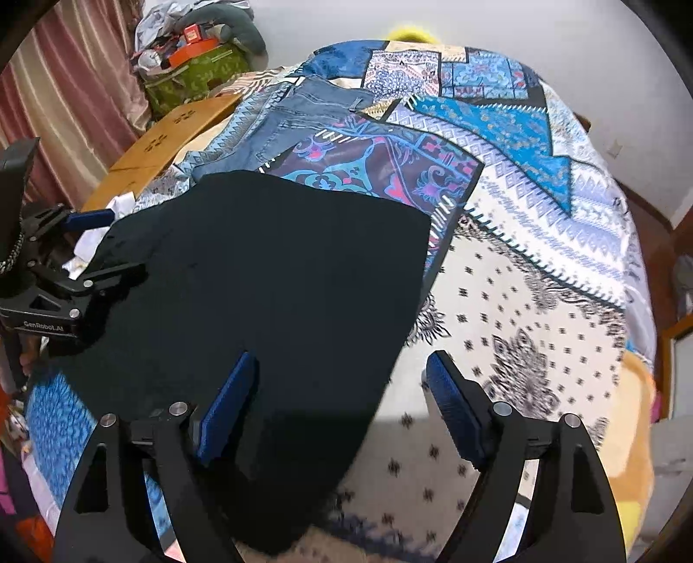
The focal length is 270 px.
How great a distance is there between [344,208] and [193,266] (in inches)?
4.34

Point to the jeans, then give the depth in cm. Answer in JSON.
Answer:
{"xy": [302, 116], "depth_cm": 41.3}

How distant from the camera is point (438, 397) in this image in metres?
0.093

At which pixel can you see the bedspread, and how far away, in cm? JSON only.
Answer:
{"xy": [541, 259], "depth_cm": 21.6}

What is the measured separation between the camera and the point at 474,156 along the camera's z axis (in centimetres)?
23.3

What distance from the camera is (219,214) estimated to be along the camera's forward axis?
0.187 m

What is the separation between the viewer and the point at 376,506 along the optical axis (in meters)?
0.088

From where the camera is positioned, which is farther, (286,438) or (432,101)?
(432,101)

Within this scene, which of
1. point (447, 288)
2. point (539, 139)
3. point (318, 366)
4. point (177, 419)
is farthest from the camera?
point (539, 139)

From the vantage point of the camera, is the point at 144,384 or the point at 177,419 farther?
the point at 144,384

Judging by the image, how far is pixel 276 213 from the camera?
180mm

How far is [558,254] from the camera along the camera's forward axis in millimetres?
216

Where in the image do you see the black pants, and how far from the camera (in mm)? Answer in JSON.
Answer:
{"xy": [282, 282], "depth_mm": 149}

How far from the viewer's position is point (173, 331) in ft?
0.430

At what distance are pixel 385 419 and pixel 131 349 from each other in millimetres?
148

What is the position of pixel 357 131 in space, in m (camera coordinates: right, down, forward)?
(0.021, -0.168, 0.252)

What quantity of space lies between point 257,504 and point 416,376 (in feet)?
0.330

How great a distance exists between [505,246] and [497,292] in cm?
7.0

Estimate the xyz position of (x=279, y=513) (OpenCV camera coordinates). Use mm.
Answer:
(-25, 97, 82)

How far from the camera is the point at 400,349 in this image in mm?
135
